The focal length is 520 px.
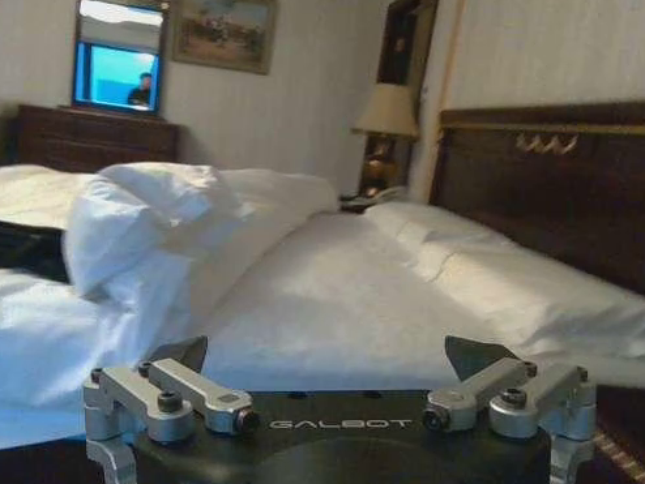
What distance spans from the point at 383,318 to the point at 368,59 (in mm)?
3592

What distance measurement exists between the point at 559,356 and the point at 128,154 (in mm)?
3350

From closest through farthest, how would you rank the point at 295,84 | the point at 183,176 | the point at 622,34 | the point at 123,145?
the point at 183,176, the point at 622,34, the point at 123,145, the point at 295,84

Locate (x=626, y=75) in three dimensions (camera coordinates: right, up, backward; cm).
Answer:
(93.4, 51.6, -161.5)

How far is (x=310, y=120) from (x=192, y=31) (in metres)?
1.18

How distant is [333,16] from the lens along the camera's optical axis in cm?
421.0

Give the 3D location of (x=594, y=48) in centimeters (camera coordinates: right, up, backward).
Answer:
(92.0, 65.5, -176.6)

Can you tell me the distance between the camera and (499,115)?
222.1cm

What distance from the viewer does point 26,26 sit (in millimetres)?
3806

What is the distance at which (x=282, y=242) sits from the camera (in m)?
1.85

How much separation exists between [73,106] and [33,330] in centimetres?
364.1

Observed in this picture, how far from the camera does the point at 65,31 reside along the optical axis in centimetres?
386.4

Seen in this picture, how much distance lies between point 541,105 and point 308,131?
8.463ft

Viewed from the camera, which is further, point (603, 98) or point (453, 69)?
point (453, 69)

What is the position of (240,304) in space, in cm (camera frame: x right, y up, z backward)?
(-18.0, -13.8, -113.5)

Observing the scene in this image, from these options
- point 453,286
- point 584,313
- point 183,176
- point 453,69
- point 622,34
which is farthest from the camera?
point 453,69

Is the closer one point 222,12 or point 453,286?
point 453,286

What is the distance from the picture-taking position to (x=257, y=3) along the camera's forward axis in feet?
13.38

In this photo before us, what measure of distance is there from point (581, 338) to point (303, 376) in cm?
64.5

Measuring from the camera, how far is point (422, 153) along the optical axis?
3.17 metres

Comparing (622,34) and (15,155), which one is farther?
(15,155)

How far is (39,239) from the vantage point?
1125mm

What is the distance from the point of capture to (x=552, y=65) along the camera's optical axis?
1976 mm
